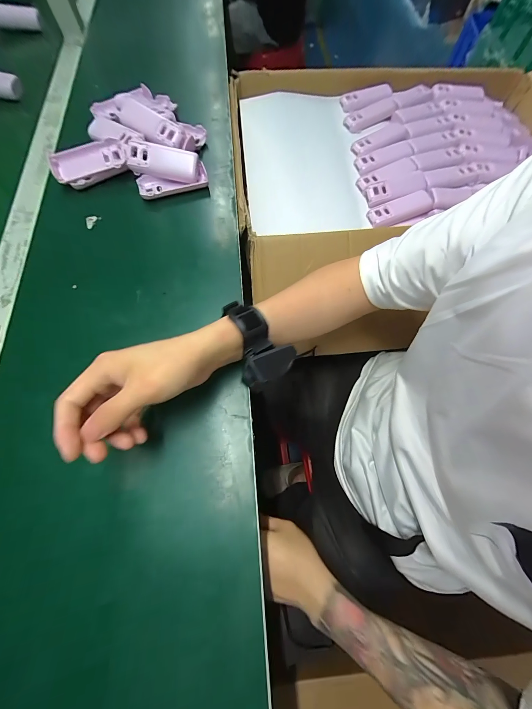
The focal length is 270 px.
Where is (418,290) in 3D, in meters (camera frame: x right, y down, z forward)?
(0.168, -0.070, 0.303)

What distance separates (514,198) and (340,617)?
0.423 meters

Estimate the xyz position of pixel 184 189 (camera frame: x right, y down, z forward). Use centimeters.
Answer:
(-12.6, -25.6, 42.6)

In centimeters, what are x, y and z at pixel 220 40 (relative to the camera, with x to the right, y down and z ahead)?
(-11.5, -78.8, 69.0)

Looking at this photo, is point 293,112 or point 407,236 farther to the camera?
point 293,112

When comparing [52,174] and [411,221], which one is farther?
[411,221]

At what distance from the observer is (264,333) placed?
0.987 ft

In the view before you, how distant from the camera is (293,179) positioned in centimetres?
79.9

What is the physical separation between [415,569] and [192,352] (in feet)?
1.259

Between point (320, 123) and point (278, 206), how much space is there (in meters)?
0.248

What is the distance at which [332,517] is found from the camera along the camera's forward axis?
42.7 cm

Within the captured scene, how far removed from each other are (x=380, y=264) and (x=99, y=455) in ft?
1.126

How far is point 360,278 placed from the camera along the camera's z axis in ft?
1.109

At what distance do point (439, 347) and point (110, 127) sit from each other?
590 millimetres

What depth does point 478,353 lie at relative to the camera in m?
0.236

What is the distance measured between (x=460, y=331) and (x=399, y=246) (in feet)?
0.379

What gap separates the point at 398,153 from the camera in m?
0.513

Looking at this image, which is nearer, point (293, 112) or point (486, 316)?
point (486, 316)

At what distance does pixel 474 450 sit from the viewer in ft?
0.755

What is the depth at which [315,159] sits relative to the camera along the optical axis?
75.1cm

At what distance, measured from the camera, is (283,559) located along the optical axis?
33.1 centimetres

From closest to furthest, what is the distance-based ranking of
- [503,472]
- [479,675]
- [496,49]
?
[503,472] → [479,675] → [496,49]

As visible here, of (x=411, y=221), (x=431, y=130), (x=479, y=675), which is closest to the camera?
(x=479, y=675)
